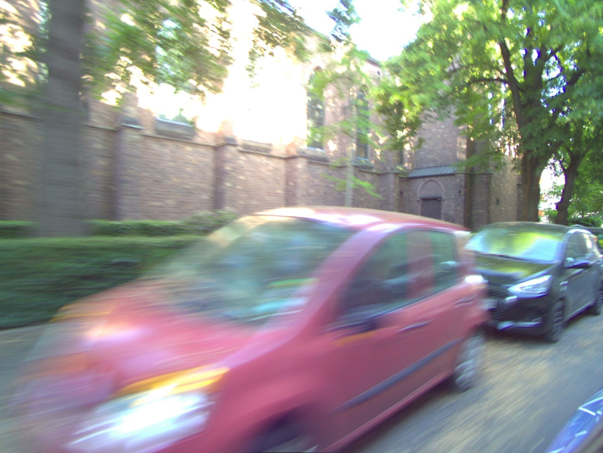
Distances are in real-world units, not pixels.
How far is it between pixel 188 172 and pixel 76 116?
1318cm

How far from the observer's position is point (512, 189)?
34.1 meters

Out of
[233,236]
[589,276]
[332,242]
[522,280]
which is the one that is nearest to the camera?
[332,242]

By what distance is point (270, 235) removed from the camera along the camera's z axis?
265 centimetres

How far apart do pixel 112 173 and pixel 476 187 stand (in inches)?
980

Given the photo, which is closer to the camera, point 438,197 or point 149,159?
point 149,159

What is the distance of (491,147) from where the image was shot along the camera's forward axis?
25.3 meters

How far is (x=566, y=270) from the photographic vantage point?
5.11m

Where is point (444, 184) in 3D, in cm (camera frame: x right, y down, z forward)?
(1140, -324, 3031)

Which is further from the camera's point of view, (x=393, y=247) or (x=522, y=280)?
(x=522, y=280)

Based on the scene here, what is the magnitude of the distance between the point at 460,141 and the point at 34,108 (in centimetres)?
2840

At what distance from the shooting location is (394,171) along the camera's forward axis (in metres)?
28.3

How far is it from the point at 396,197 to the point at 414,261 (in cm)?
2575

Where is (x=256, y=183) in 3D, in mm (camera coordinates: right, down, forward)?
(-2599, -2355, 21380)

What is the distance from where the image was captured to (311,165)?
2419cm

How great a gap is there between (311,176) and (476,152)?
13564mm

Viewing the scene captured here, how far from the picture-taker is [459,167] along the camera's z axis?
93.5 ft

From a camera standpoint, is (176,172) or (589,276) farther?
(176,172)

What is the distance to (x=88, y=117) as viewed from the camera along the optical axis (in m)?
5.92

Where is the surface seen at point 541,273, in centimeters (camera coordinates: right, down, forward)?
(342, 65, 548)

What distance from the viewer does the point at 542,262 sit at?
5260mm

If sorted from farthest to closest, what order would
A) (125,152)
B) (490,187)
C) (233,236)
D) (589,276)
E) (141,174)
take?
(490,187), (141,174), (125,152), (589,276), (233,236)

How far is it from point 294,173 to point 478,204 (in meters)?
15.3
